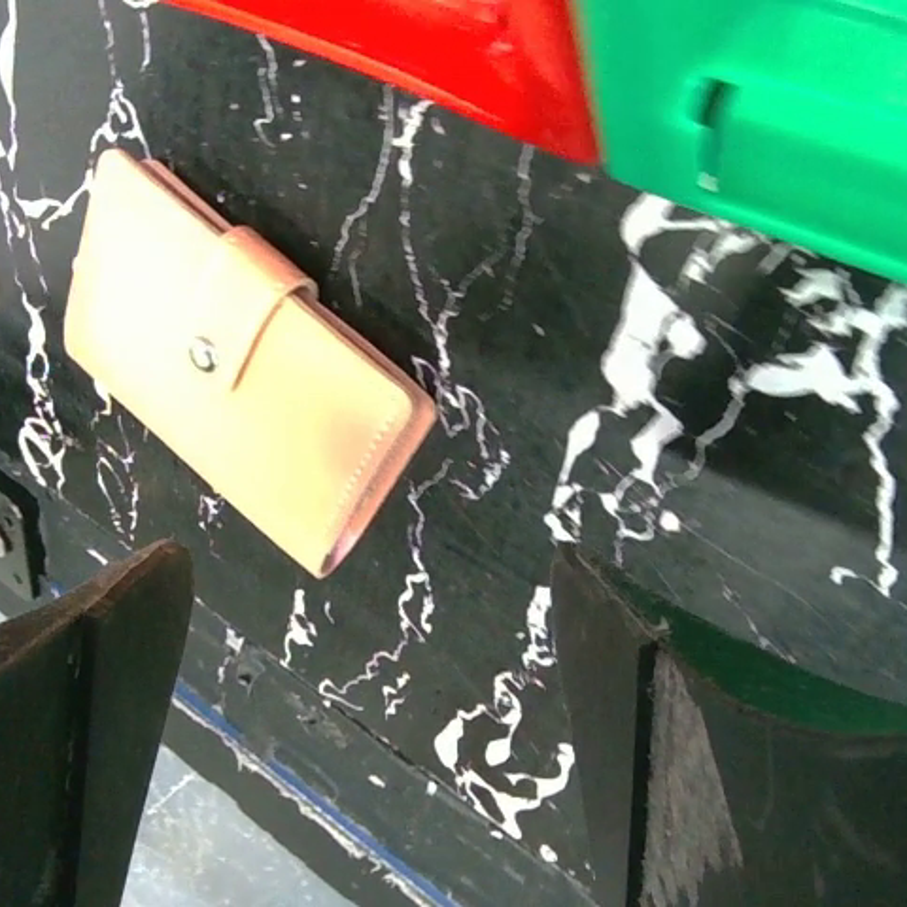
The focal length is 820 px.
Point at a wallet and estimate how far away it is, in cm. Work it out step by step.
Position in the image: (208, 341)
Endpoints: (85, 223), (384, 495)
Apparent span = √((384 - 85)² + (495 - 223)²) = 404 px
Real span ≈ 10.6 cm
Depth = focal length · real span / apparent span = 820 · 10.6 / 404 = 21.5 cm
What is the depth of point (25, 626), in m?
0.100
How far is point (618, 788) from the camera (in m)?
0.104
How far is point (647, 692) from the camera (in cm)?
9.3
